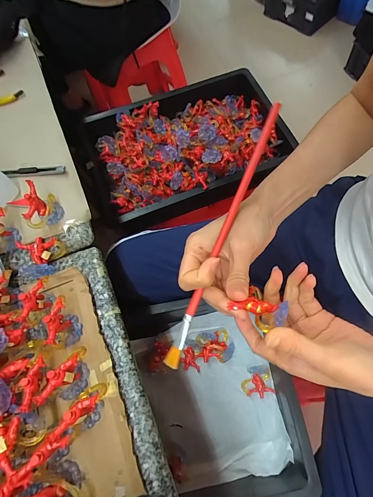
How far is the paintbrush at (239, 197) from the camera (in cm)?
26.6
